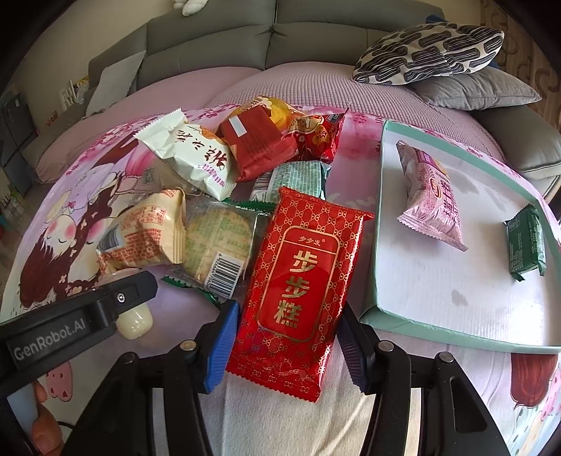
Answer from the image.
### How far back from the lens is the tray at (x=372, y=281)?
about 10.5cm

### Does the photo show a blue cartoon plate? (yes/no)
no

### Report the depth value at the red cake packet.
about 11.1cm

